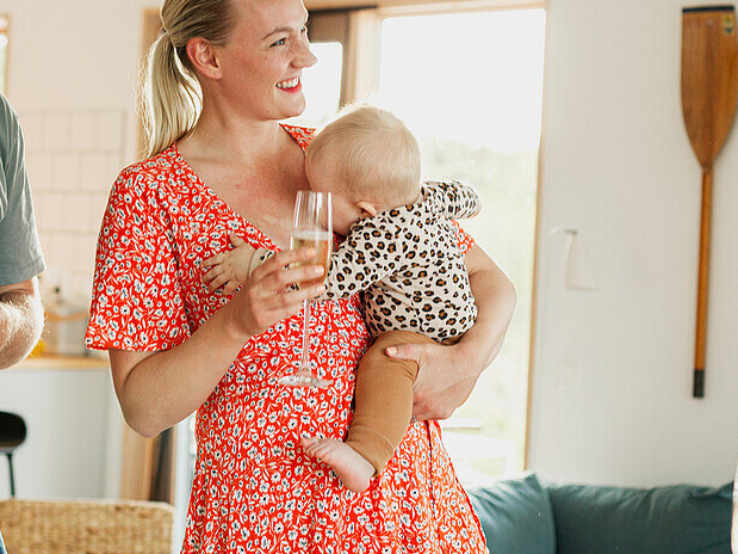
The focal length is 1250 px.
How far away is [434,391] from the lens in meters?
1.80

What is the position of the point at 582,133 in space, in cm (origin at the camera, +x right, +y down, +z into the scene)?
(78, -53, 465)

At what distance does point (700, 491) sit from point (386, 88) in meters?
2.07

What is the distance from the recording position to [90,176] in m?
5.85

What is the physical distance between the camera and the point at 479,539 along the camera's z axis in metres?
1.80

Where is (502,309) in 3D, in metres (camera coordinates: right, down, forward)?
(0.20, 0.05, 1.95)

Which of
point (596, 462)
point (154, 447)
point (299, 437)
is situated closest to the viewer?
point (299, 437)

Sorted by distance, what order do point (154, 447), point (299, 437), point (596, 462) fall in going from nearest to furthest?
point (299, 437) → point (596, 462) → point (154, 447)

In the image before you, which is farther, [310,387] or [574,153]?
[574,153]

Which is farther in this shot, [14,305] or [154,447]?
[154,447]

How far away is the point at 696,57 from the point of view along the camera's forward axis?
4.40m

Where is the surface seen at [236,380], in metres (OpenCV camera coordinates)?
(-0.18, 0.14, 1.69)

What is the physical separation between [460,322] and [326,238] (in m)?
0.42

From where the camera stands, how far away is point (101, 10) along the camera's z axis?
228 inches

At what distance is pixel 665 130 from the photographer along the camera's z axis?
450 cm

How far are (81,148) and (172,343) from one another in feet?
14.2

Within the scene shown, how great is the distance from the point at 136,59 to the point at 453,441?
2.25 m

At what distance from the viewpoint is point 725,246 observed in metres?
4.39

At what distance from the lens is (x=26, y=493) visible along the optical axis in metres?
5.32

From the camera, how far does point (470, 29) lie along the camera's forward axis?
16.6ft

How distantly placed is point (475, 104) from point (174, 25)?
3.29 metres

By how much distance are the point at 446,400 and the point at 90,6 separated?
4469 millimetres

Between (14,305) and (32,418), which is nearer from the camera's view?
(14,305)
